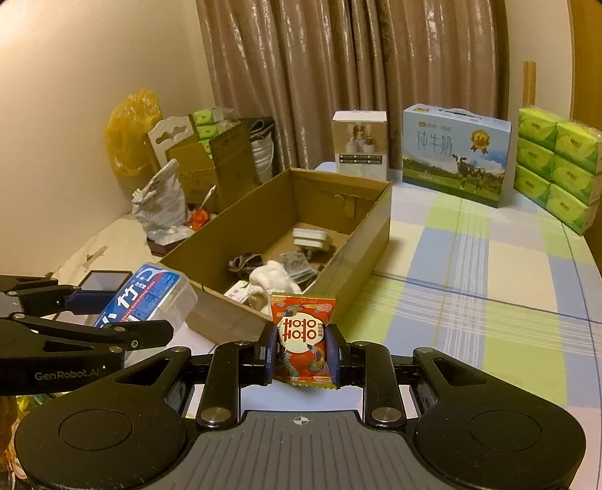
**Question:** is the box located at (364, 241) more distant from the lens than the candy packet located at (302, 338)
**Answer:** Yes

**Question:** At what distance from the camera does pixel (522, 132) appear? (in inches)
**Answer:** 22.5 in

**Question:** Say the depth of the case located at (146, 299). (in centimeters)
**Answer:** 18.5 cm

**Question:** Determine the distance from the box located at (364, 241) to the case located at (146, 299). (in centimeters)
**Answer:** 30.1 cm

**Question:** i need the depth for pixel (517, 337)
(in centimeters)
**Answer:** 33.0 cm

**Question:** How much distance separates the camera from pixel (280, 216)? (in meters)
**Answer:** 0.587 m

